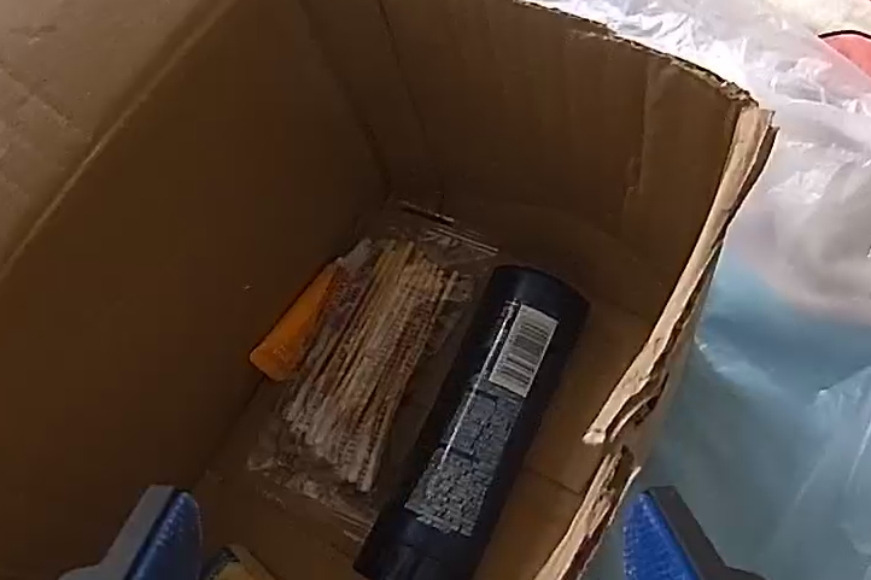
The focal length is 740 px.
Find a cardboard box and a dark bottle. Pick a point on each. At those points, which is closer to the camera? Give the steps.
Cardboard box: pixel (0, 315), depth ≈ 19.9 cm
Dark bottle: pixel (422, 549), depth ≈ 26.5 cm
Compare the depths: 19.9 < 26.5
Answer: cardboard box
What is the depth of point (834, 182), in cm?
24.3
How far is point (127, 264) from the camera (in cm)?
23.5
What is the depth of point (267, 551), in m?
0.302
